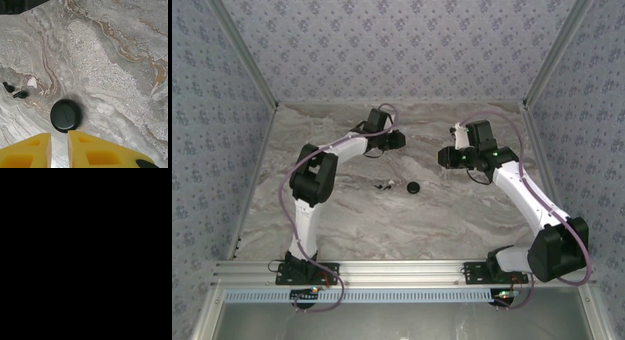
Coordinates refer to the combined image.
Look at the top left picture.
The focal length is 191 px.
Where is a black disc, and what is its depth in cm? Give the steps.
Position in the image: (66, 115)
Endpoints: (66, 99), (66, 132)
Apparent size = 132 - 99 = 33 px
Actual size ≈ 4.7 cm
Depth = focal length · actual size / apparent size = 191 · 4.7 / 33 = 27.2 cm
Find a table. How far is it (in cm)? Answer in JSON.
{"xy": [134, 49], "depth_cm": 26.3}
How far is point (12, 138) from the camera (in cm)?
33.3
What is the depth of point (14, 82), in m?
0.355
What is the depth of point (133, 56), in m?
0.261
